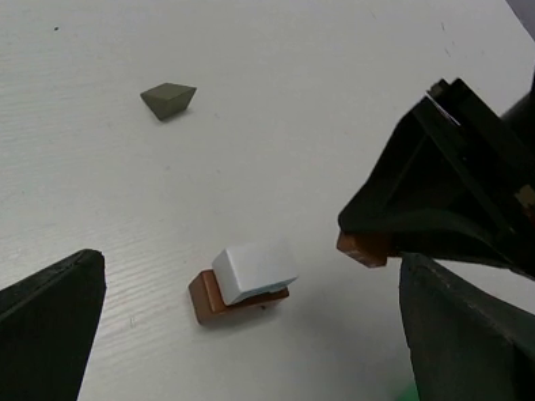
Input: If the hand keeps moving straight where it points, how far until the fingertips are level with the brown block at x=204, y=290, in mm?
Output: 96 millimetres
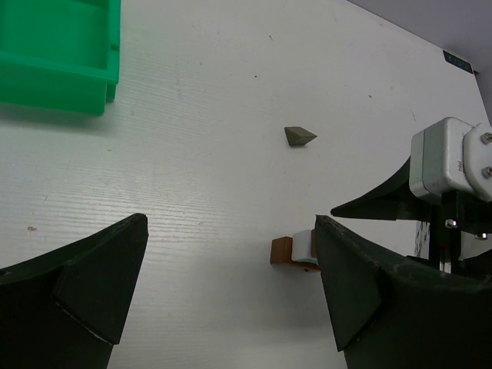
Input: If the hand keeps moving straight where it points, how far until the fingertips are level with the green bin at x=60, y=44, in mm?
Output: 244 millimetres
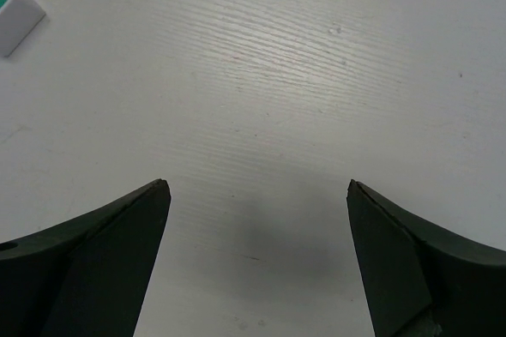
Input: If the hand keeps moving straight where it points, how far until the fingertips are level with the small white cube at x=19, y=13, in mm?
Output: 135 millimetres
